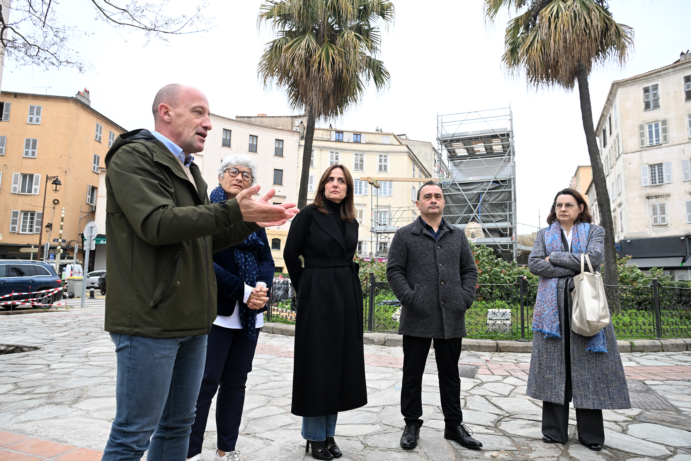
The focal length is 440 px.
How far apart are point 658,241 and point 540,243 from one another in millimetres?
32170

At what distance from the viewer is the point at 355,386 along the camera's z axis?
3.27 meters

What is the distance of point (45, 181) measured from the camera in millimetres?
33062

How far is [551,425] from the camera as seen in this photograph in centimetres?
355

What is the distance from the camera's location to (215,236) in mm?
2238

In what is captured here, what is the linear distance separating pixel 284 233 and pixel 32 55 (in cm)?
3321

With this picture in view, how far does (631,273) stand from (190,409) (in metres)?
13.8

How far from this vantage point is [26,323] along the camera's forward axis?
1120 cm

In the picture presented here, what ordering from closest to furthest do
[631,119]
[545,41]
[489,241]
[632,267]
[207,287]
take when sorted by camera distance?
[207,287] < [545,41] < [632,267] < [489,241] < [631,119]

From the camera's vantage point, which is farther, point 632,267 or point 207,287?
point 632,267

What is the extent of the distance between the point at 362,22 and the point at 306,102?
336 cm

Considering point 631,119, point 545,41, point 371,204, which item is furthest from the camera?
point 371,204

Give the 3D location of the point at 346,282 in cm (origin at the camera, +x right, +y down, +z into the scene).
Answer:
(0, 39, 335)

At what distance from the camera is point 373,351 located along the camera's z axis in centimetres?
805

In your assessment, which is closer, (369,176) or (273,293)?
(273,293)

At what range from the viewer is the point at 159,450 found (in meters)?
2.04

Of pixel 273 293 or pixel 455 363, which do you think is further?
pixel 273 293

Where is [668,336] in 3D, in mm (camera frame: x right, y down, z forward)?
(6422, 2110, 8812)

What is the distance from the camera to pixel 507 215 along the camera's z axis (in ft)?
85.9

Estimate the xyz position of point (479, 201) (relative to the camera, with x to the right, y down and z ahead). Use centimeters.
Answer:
(832, -181, 2752)

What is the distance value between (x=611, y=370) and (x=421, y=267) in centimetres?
167

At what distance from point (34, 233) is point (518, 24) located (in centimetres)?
3514

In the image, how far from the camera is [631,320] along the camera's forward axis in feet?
28.9
